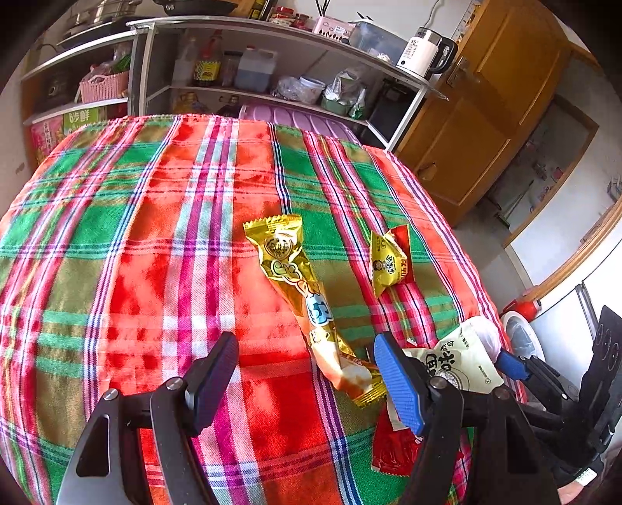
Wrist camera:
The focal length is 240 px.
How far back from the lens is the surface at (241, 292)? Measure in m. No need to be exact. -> 0.15 m
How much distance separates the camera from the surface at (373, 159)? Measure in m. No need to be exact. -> 0.35 m
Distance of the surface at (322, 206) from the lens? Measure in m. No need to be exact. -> 0.23 m
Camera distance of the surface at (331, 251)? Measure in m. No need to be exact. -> 0.20 m
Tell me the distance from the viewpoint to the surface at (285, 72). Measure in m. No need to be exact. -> 0.88 m
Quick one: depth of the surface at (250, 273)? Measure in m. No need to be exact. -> 0.16 m
